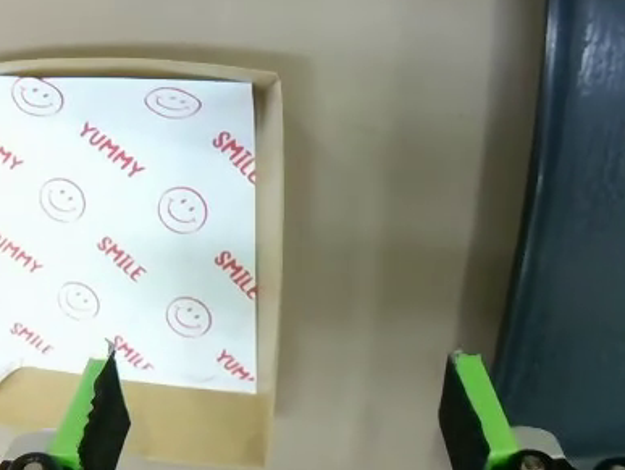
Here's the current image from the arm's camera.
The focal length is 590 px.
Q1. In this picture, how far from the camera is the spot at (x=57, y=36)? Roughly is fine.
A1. Roughly 18 cm.

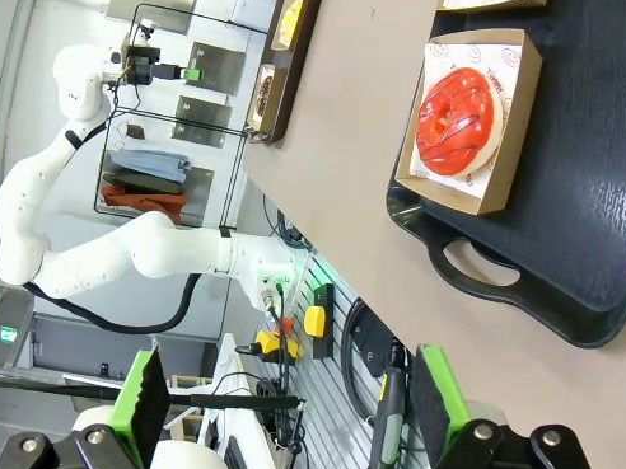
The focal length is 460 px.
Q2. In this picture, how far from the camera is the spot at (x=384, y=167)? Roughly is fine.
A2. Roughly 53 cm.

